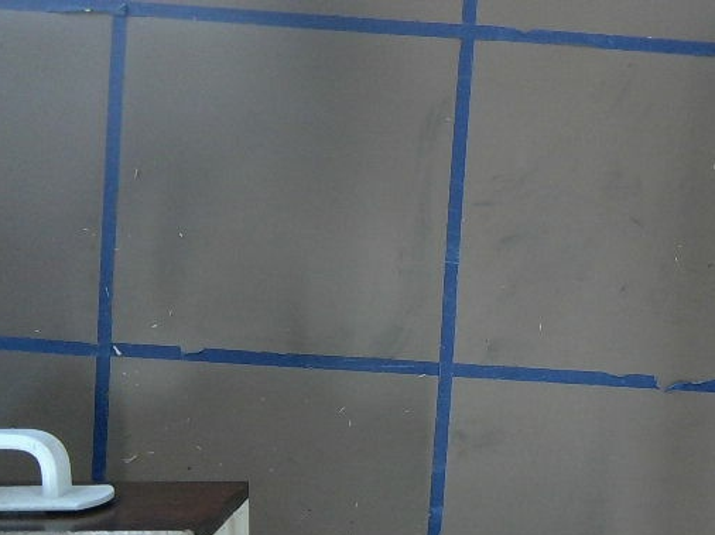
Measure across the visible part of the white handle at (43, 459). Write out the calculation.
Real span ≈ 4.2 cm
Endpoints: (12, 429), (70, 485)
Span in the image = sqrt((70 - 12)^2 + (485 - 429)^2) = 81 px
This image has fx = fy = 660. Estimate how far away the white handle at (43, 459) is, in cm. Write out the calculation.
Depth = focal length * real span / span in the image = 660 * 4.2 / 81 = 34.2 cm
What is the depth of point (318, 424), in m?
0.472
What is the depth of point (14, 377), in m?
0.465
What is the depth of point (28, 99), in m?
0.454
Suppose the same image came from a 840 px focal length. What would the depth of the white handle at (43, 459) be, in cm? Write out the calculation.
Depth = focal length * real span / span in the image = 840 * 4.2 / 81 = 43.6 cm
